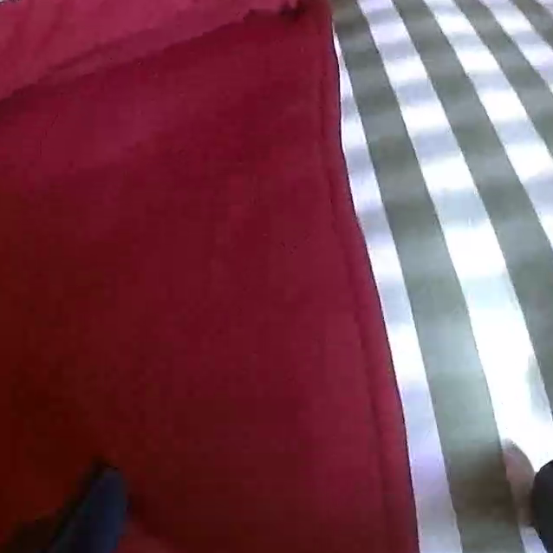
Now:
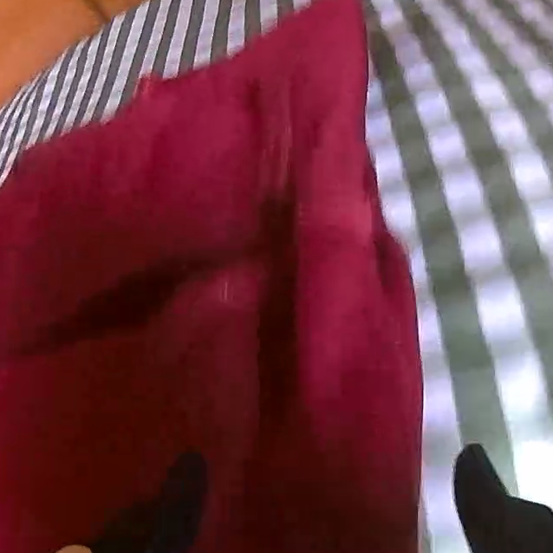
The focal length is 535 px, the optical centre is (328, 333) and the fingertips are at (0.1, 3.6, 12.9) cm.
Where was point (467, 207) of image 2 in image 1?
[430, 133]
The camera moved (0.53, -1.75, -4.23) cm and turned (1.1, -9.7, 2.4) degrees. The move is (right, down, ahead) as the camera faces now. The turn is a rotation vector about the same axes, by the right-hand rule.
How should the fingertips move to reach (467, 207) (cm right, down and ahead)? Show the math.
Match in image 1: (430, 133)
Lens distortion: too large to triangulate
Depth by eye ≈ 21.4 cm
Right of the camera ≈ 5.8 cm
Down from the camera ≈ -5.3 cm
Offset = (right, down, depth) − fingertips = (5.8, -5.3, 21.4) − (0.1, 3.6, 12.9) = (5.7, -8.9, 8.5) cm
Is that point where the fingertips would close? no
